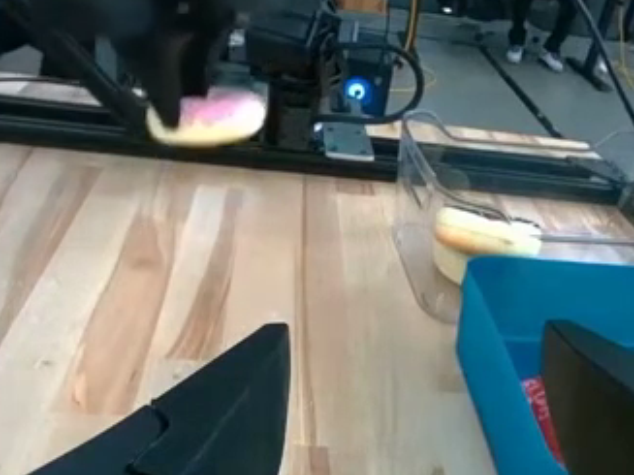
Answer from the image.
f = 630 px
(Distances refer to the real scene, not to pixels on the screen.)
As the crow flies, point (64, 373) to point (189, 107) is 19.6 centimeters.
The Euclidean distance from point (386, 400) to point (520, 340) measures 12.5 centimeters.
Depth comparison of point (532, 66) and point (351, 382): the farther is point (532, 66).
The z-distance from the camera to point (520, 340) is 45.0 centimeters.
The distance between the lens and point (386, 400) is 38.9 centimeters.
